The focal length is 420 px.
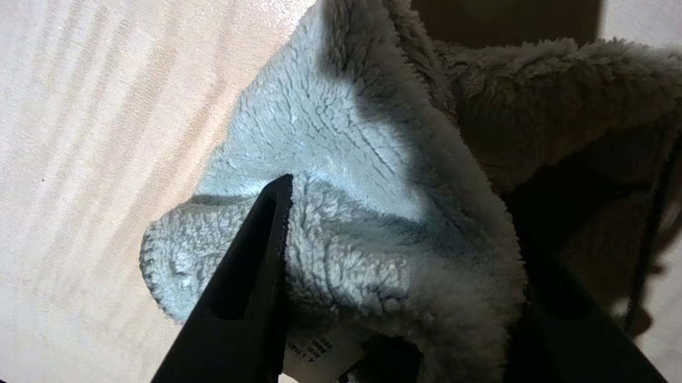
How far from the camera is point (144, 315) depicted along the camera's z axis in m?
0.18

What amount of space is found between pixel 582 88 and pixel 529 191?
33 mm

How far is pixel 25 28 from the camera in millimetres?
139

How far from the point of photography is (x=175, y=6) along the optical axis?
130mm

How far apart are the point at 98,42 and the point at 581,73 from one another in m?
0.14

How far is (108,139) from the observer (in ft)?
0.50

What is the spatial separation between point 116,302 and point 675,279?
0.720ft

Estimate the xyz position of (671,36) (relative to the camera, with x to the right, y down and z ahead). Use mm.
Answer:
(93, -44, 116)

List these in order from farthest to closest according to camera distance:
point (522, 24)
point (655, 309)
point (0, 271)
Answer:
1. point (0, 271)
2. point (655, 309)
3. point (522, 24)

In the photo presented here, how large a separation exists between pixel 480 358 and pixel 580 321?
0.062 feet

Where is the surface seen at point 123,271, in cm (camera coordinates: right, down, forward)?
(-9.0, 3.4, 17.5)

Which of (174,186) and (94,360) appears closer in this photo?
(174,186)

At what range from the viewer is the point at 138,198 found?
160 millimetres

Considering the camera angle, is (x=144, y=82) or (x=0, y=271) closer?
(x=144, y=82)

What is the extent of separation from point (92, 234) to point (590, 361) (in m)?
0.17

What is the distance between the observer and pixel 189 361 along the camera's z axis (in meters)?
0.07

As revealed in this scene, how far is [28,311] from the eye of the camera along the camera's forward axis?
19.2 centimetres

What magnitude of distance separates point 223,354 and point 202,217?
0.200 ft

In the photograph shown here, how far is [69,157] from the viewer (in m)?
0.16

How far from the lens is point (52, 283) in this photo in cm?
18.3

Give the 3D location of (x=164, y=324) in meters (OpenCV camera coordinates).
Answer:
(-0.078, 0.058, 0.183)

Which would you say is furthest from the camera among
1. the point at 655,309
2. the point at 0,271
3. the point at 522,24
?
the point at 0,271
